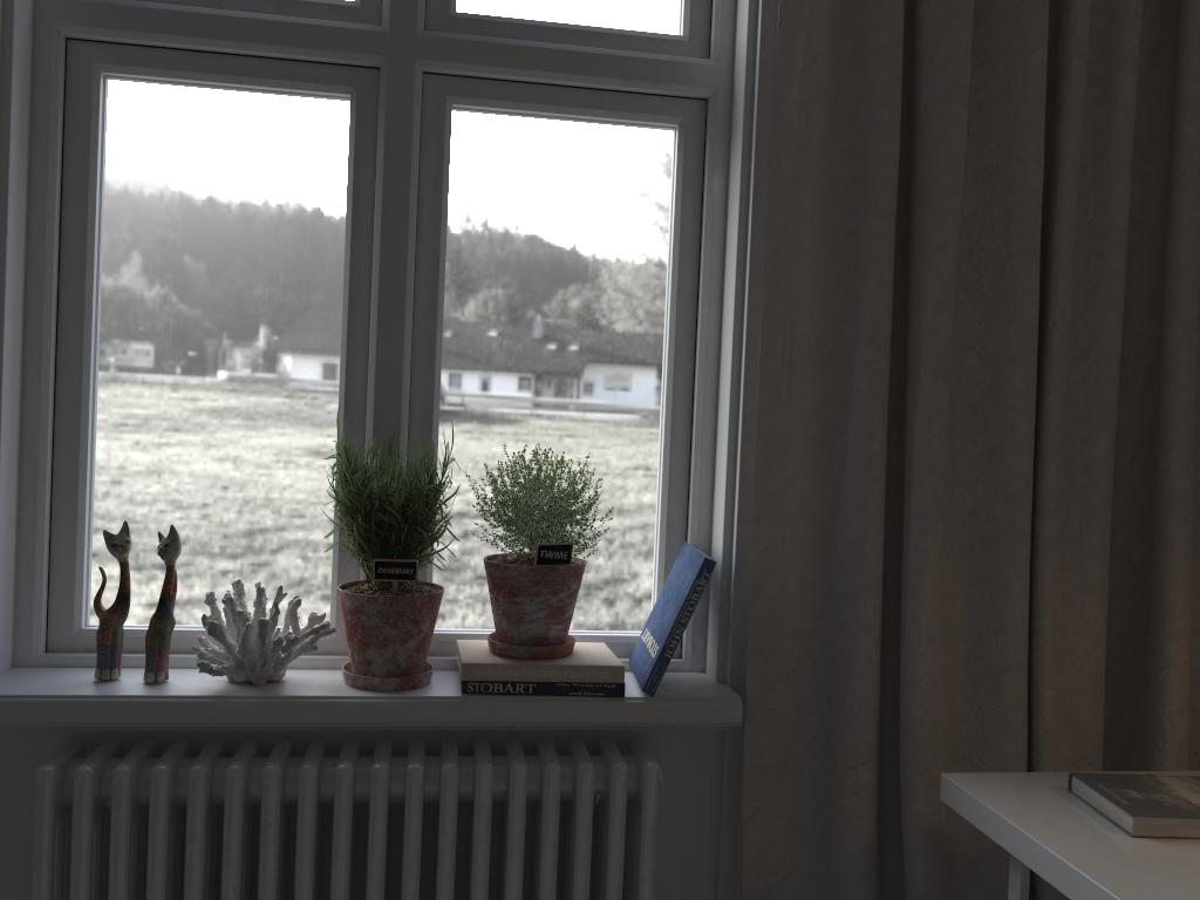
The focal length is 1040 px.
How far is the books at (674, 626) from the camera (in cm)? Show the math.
Edge pixels: (700, 551), (639, 685)
True size ≈ 22.6 cm
Apparent size = √((700 - 639)² + (685 - 551)²) = 147 px
Distance = focal length × true size / apparent size = 1040 × 22.6 / 147 = 159.9 cm
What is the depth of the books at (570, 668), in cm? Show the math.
Edge pixels: (457, 661), (623, 663)
True size ≈ 25.0 cm
Apparent size = √((623 - 457)² + (663 - 661)²) = 166 px
Distance = focal length × true size / apparent size = 1040 × 25.0 / 166 = 156.6 cm
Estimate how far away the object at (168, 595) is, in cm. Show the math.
Edge pixels: (174, 526), (153, 684)
True size ≈ 22.6 cm
Apparent size = √((174 - 153)² + (684 - 526)²) = 159 px
Distance = focal length × true size / apparent size = 1040 × 22.6 / 159 = 147.8 cm
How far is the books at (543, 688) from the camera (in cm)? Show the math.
Edge pixels: (461, 688), (624, 690)
True size ≈ 24.7 cm
Apparent size = √((624 - 461)² + (690 - 688)²) = 163 px
Distance = focal length × true size / apparent size = 1040 × 24.7 / 163 = 157.6 cm
